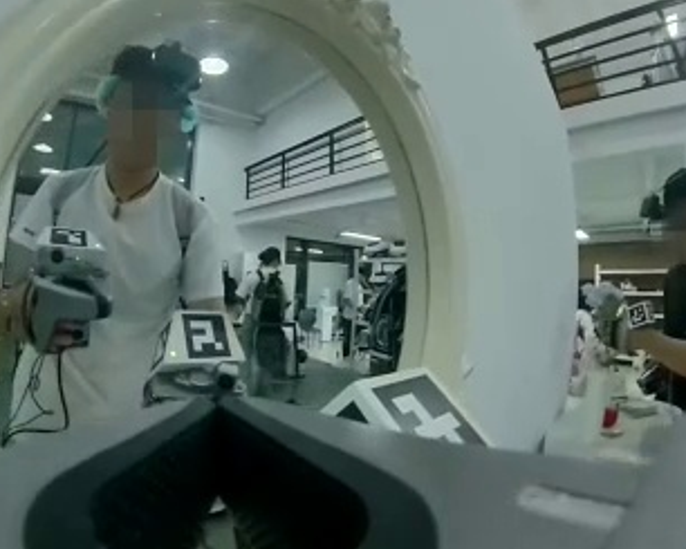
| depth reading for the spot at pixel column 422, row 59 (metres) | 0.426 |
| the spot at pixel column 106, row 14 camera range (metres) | 0.138 |
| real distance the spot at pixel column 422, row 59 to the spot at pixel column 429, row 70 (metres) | 0.018 |
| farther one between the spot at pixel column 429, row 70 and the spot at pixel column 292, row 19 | spot at pixel column 429, row 70 |
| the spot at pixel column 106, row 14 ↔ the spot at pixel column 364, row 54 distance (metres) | 0.271 |
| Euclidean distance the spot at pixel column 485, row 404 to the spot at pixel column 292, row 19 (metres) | 0.601 |
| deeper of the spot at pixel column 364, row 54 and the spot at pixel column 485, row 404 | spot at pixel column 485, row 404 |
